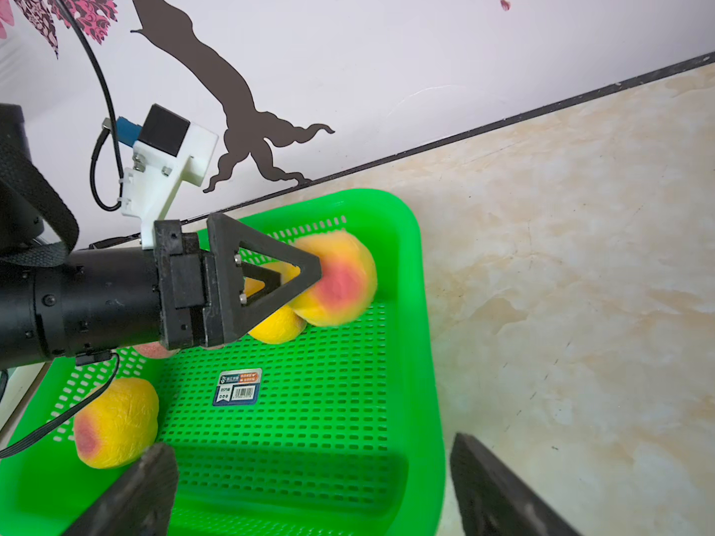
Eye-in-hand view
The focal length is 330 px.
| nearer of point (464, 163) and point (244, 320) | point (244, 320) |
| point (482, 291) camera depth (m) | 0.325 |
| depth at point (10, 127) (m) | 0.136 |
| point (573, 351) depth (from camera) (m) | 0.274 |
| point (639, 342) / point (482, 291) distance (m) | 0.108 |
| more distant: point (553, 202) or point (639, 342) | point (553, 202) |
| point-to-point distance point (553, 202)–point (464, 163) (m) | 0.111 |
